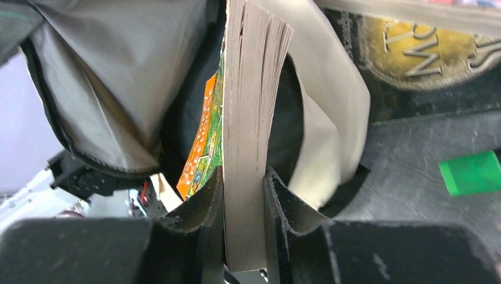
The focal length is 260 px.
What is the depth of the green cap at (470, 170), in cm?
17.6
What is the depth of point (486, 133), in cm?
18.2
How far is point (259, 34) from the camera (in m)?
0.117
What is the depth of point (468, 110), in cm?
17.8
